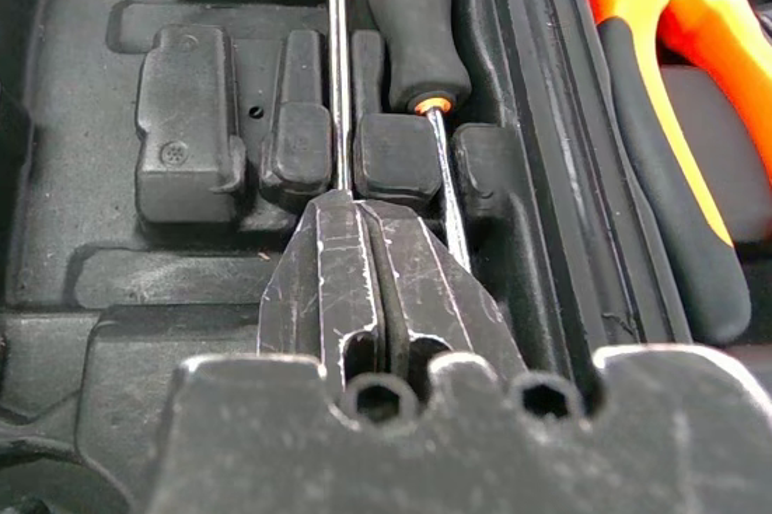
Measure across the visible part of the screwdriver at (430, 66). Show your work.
True span ≈ 1.6 cm
Edges: (391, 73), (460, 61)
Apparent span = √((460 - 391)² + (73 - 61)²) = 70 px
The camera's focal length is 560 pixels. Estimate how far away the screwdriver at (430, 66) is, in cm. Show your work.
Distance from the camera = focal length · true span / apparent span = 560 · 1.6 / 70 = 12.8 cm
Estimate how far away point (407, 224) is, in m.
0.084
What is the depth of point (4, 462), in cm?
8.9
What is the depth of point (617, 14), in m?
0.131
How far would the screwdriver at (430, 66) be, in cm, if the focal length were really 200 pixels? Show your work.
Distance from the camera = focal length · true span / apparent span = 200 · 1.6 / 70 = 4.6 cm
